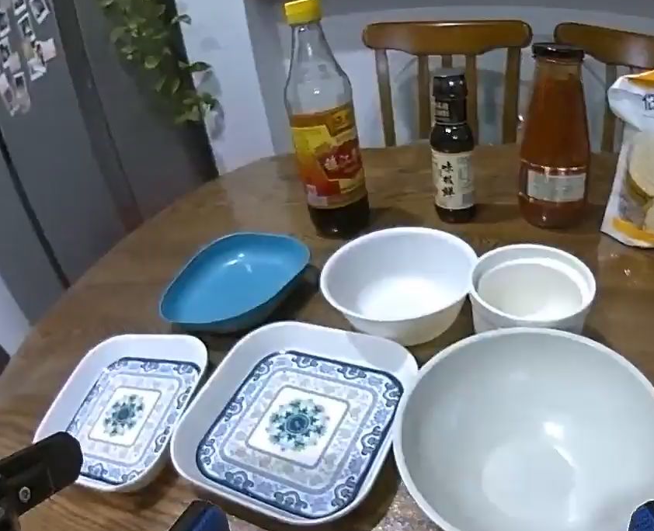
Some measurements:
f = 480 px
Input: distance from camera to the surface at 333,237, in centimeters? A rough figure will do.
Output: About 51 centimeters
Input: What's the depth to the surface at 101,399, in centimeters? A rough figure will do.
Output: About 38 centimeters
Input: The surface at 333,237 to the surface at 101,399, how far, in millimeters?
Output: About 281 millimeters
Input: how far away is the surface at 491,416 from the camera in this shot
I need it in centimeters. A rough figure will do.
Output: About 26 centimeters
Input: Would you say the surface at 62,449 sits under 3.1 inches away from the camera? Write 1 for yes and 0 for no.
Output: 0
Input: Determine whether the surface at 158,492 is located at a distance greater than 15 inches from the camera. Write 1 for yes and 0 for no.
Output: 0
